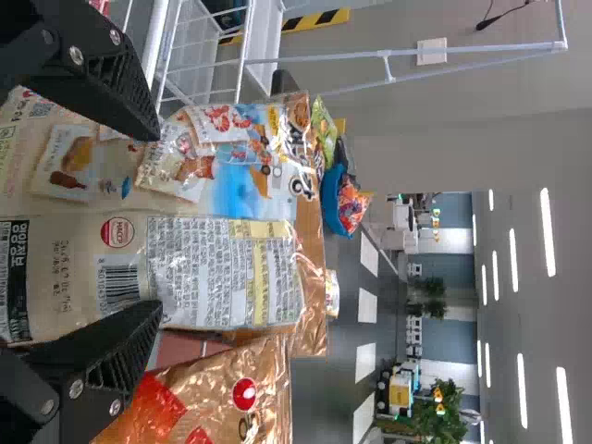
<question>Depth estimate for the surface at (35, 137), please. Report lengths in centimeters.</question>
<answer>18.2</answer>
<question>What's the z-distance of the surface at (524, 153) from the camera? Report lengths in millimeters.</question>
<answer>1601</answer>
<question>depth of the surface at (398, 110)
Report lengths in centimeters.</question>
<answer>154.2</answer>
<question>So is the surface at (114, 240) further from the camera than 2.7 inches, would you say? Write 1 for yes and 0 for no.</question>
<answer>1</answer>
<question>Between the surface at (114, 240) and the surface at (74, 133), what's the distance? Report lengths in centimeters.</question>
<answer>6.0</answer>
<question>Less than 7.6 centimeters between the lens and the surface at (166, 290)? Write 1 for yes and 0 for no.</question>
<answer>0</answer>
